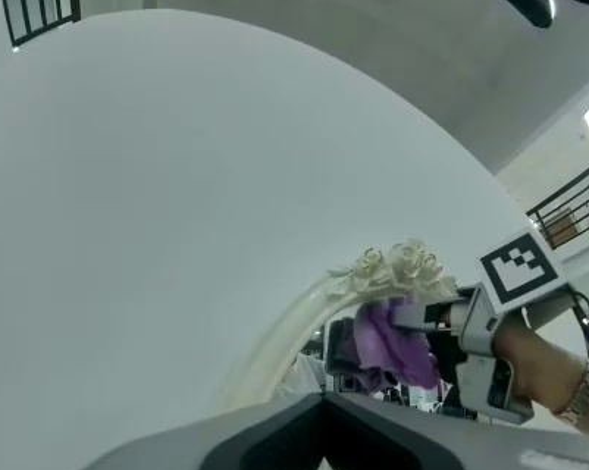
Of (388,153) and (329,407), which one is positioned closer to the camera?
(329,407)

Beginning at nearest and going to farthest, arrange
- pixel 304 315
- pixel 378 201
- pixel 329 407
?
pixel 329 407, pixel 304 315, pixel 378 201

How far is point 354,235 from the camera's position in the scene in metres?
0.335

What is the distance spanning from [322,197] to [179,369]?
307 millimetres

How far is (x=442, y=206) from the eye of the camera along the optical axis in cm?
49.5

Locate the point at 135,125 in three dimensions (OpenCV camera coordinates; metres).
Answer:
(-0.284, -0.210, 0.360)

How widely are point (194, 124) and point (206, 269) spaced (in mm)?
298

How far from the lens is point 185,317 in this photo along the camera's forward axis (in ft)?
0.690

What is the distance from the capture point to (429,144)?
0.754m

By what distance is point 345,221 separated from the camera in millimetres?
348

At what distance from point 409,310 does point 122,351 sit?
0.308 meters

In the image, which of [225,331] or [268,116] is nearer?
[225,331]

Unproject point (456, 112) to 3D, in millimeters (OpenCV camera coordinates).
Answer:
(2778, -2367, 3334)

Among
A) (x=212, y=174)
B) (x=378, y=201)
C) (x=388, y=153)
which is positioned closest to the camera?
(x=212, y=174)

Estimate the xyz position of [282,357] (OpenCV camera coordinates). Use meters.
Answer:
(-0.014, 0.126, 0.206)

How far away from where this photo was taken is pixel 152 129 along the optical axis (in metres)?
0.362

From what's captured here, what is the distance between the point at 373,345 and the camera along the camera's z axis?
231mm

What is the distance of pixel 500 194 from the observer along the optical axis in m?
0.879

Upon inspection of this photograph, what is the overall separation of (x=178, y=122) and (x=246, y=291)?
1.145 feet

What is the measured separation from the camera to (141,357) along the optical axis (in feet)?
0.579

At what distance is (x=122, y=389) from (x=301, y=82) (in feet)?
2.694

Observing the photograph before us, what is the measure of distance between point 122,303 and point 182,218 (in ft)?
0.407

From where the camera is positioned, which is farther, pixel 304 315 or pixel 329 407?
pixel 304 315
